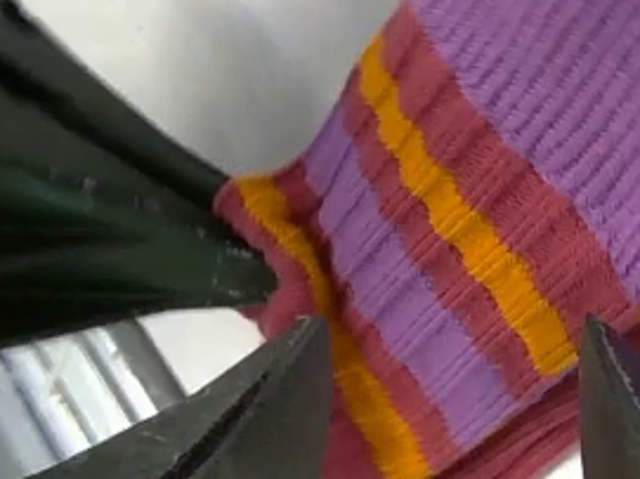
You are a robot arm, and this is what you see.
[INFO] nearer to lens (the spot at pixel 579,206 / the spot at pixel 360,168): The spot at pixel 579,206.
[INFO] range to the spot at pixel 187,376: 30 centimetres.
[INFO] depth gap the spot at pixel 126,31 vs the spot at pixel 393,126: 11 centimetres.
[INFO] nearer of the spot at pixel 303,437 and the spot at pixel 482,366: The spot at pixel 303,437.
